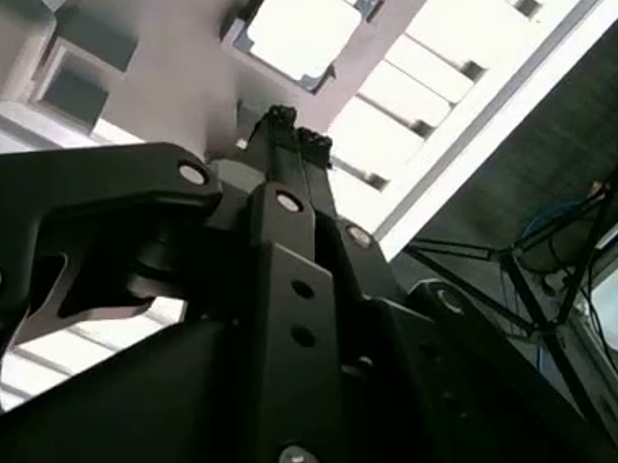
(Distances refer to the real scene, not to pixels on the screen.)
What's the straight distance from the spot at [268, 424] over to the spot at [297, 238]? Measured point to point, the spot at [268, 424] and the spot at [297, 238] are 4.8 centimetres apart.
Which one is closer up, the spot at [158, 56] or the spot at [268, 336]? Depth-wise, of the spot at [158, 56] and the spot at [268, 336], the nearer is the spot at [268, 336].
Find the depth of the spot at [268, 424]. The camera sees the spot at [268, 424] at a depth of 6.8 centimetres.
